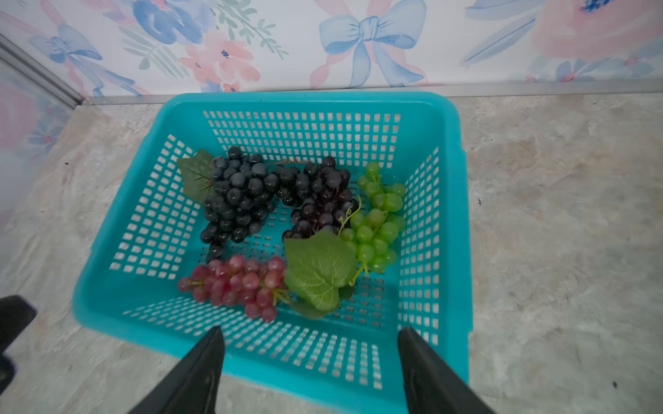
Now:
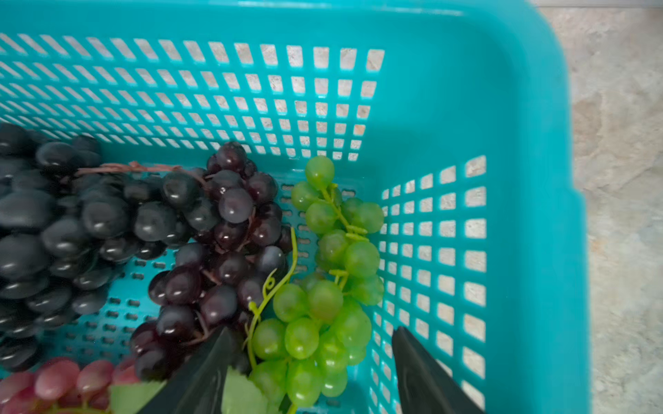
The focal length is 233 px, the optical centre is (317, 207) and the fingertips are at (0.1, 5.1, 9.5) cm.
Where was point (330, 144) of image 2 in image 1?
[378, 156]
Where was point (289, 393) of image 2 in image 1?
[358, 255]
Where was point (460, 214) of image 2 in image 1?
[432, 179]
